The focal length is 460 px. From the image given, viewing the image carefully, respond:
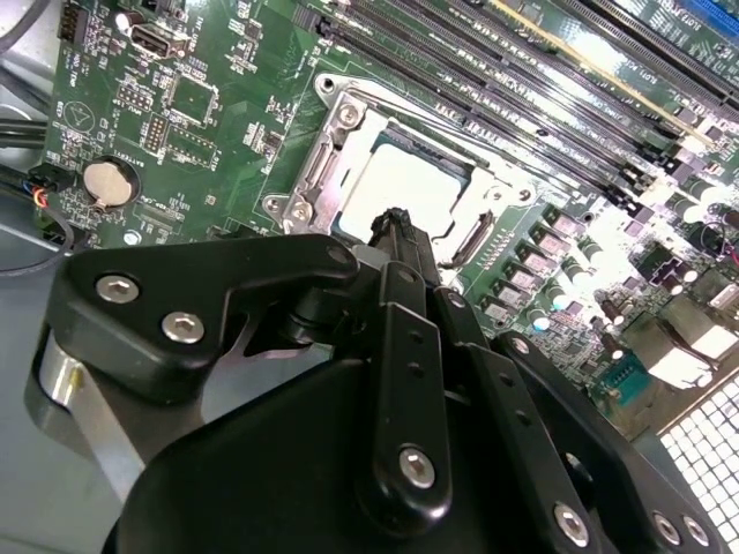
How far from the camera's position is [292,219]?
0.204 m

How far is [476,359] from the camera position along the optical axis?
0.100m

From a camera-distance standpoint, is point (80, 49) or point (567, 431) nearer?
point (567, 431)

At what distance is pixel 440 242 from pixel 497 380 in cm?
11.7

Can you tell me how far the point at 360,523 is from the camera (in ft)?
0.202

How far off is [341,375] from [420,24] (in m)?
0.137

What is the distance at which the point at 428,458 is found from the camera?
0.221 feet

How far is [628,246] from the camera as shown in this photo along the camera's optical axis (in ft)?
0.694

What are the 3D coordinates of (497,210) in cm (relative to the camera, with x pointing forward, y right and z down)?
(20.0, 5.6, -2.7)

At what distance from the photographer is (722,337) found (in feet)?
0.662

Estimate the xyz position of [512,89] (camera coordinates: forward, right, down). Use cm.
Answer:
(17.6, 5.6, -7.1)

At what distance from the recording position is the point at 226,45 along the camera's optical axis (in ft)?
0.567

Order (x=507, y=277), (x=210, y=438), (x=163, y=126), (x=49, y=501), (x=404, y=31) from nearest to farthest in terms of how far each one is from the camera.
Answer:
1. (x=210, y=438)
2. (x=49, y=501)
3. (x=404, y=31)
4. (x=163, y=126)
5. (x=507, y=277)

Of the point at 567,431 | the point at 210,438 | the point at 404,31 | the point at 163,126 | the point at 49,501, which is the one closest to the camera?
the point at 210,438

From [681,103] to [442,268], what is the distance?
0.380ft

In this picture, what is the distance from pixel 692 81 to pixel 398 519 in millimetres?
187

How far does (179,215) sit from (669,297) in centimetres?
24.0

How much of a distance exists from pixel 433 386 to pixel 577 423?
4.2cm

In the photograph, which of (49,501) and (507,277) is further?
(507,277)

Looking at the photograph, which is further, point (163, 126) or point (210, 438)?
point (163, 126)

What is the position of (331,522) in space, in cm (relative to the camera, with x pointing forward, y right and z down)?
(6.0, -0.5, 3.3)

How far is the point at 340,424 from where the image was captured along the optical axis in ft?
0.249

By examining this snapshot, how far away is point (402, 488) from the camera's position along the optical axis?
0.061 meters
